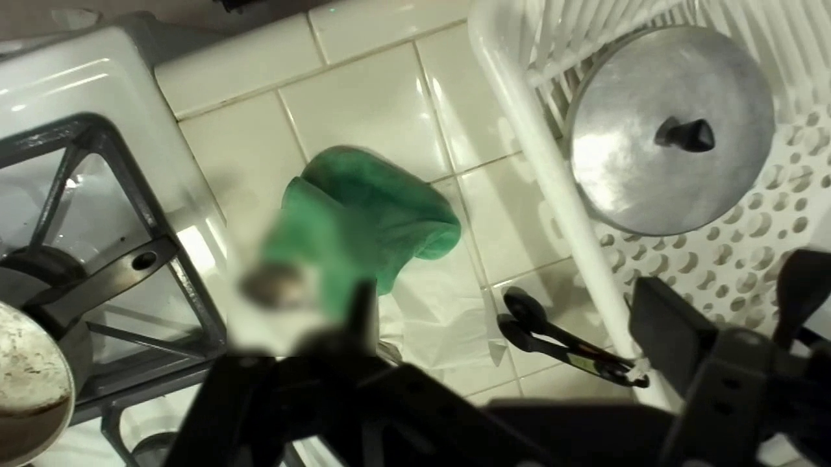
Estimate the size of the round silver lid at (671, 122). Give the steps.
Physical span ~ 15.3 cm
Edge pixels: (667, 28), (676, 233)
Span in the image = sqrt((676 - 667)**2 + (233 - 28)**2) = 205 px
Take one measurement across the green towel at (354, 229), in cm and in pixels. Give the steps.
Physical span ~ 11.1 cm
Edge pixels: (296, 177), (400, 270)
Span in the image = sqrt((400 - 296)**2 + (270 - 177)**2) = 140 px
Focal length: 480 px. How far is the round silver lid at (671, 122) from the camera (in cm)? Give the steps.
Distance from the camera = focal length * physical span / span in the image = 480 * 15.3 / 205 = 35.8 cm
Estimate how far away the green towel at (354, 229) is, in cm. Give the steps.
Distance from the camera = focal length * physical span / span in the image = 480 * 11.1 / 140 = 38.1 cm
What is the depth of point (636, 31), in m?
0.370
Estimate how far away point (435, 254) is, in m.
0.423
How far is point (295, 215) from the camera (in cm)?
37.6
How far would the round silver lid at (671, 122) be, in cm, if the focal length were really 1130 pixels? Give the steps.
Distance from the camera = focal length * physical span / span in the image = 1130 * 15.3 / 205 = 84.3 cm
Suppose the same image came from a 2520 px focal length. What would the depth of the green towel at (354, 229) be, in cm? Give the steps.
Distance from the camera = focal length * physical span / span in the image = 2520 * 11.1 / 140 = 199.8 cm
